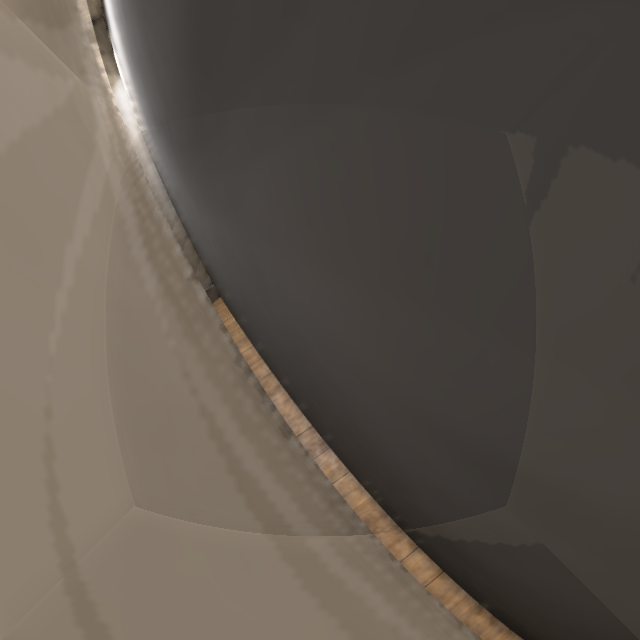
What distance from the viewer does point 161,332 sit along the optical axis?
10.3 cm

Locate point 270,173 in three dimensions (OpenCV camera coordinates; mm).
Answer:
(-24, -72, 122)

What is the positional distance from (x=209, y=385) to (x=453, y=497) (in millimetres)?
179

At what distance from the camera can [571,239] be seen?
3.3 cm

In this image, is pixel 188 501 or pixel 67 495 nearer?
pixel 67 495

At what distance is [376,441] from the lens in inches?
9.84

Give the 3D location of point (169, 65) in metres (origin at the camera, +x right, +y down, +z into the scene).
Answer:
(-0.137, -0.231, 0.146)

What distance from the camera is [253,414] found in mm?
240

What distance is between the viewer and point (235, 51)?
0.07m

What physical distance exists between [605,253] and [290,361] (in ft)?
1.45

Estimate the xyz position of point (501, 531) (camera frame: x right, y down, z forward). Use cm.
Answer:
(11.4, 13.3, 10.9)

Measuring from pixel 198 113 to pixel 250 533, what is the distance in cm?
25.0

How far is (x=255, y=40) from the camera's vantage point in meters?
0.06

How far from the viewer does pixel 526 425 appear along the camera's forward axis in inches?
2.55

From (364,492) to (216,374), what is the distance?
2.970 ft

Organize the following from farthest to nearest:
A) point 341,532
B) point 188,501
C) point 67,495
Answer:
point 341,532 → point 188,501 → point 67,495

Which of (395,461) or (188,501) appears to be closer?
(188,501)

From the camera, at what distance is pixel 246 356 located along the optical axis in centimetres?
150.6

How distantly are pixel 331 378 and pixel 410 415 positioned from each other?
0.403ft

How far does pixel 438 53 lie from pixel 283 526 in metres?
0.14

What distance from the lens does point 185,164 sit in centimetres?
32.0

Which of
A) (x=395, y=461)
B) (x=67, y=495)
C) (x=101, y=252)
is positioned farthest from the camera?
(x=395, y=461)
